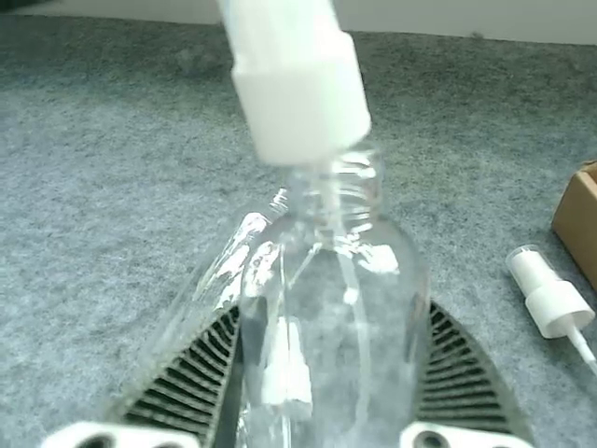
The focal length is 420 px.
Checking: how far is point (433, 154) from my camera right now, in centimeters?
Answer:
approx. 28.2cm
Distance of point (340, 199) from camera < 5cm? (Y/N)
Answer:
N
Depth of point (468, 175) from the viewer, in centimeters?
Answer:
approx. 26.7cm
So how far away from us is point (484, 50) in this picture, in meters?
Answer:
approx. 0.357m
